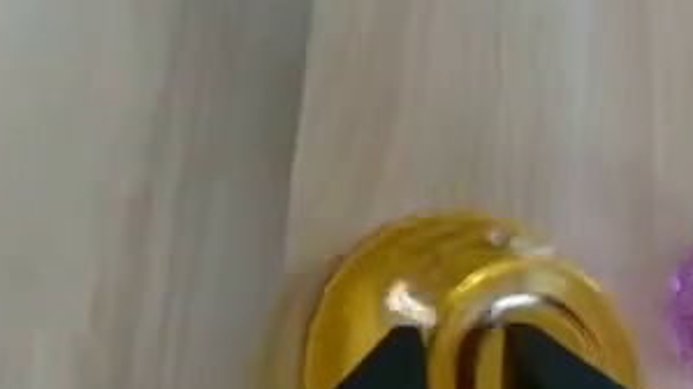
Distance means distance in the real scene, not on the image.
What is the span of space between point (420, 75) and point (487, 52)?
2.3cm

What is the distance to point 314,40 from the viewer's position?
223 mm

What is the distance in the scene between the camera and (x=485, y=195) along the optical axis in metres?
0.217

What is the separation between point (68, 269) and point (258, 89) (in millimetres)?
87

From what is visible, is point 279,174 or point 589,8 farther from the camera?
point 279,174

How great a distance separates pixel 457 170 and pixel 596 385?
142 mm

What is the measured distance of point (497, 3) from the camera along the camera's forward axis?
0.233 metres

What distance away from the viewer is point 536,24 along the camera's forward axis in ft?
0.762

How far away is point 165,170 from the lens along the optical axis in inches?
10.05

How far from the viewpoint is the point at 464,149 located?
0.220 meters

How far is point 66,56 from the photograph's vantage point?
0.261 metres

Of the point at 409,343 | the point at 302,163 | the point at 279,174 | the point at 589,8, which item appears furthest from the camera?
the point at 279,174

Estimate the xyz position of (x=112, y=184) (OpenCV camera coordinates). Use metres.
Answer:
(-0.076, -0.003, 0.252)

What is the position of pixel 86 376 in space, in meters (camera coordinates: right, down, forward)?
(-0.081, 0.057, 0.238)

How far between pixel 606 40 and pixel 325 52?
89mm

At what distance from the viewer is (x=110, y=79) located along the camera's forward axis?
10.25 inches

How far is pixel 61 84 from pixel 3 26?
2.8 cm

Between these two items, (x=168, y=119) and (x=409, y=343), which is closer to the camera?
(x=409, y=343)

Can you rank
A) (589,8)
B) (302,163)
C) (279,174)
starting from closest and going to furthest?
(302,163) → (589,8) → (279,174)

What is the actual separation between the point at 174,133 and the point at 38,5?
64 millimetres

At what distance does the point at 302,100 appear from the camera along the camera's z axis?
0.219 metres

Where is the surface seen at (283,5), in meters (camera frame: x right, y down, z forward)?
(-0.022, -0.067, 0.273)

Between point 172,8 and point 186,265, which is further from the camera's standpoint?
point 172,8
